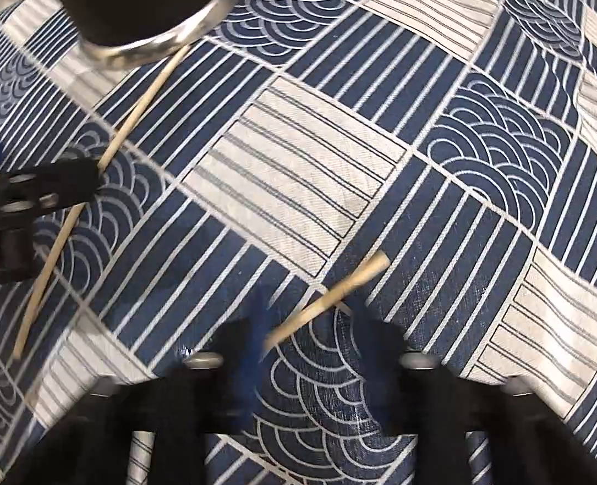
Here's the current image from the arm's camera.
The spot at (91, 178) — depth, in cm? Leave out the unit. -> 10.8
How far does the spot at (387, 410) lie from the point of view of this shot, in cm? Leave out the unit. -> 7.8
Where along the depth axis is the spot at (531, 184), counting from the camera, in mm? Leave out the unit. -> 138
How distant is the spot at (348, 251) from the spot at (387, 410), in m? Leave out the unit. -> 0.069
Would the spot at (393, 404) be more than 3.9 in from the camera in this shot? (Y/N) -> N.
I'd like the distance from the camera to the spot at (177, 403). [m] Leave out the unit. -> 0.068
